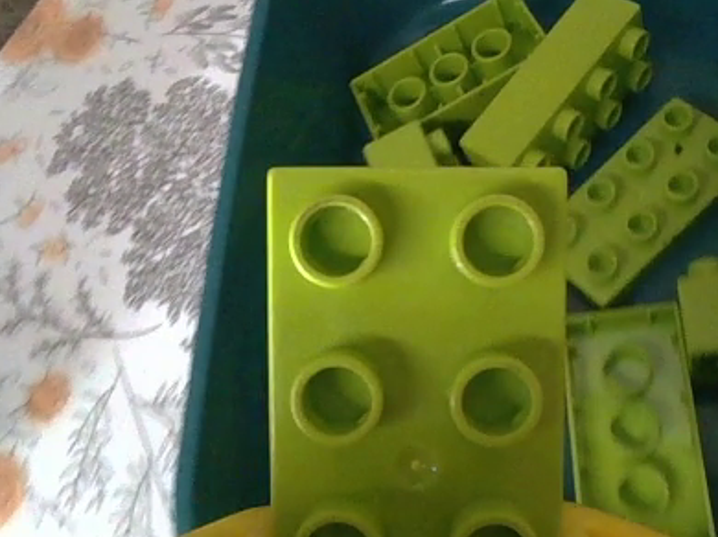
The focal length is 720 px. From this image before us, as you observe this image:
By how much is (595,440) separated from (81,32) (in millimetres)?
323

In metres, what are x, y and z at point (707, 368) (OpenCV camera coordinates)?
(0.090, 0.026, 0.179)

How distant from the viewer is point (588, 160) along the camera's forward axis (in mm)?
225

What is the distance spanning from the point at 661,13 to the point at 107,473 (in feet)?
0.82

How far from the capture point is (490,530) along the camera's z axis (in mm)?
79

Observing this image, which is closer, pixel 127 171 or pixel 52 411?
pixel 52 411

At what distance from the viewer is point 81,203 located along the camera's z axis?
1.065 ft

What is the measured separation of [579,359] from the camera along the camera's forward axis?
7.58 inches

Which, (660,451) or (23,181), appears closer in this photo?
(660,451)

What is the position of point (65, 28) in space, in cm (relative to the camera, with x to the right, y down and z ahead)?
(-15.2, -12.5, 38.1)

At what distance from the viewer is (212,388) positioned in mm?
180

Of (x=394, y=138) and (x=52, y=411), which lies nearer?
(x=394, y=138)

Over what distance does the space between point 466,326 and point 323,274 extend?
0.052 feet

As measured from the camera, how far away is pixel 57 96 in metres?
0.36

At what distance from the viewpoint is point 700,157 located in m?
0.20

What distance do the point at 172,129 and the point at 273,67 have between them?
113mm

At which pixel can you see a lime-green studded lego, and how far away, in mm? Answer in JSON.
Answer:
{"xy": [416, 385], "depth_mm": 75}

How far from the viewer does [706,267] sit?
172 mm

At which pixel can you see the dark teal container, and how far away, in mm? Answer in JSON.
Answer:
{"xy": [223, 365], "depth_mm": 185}
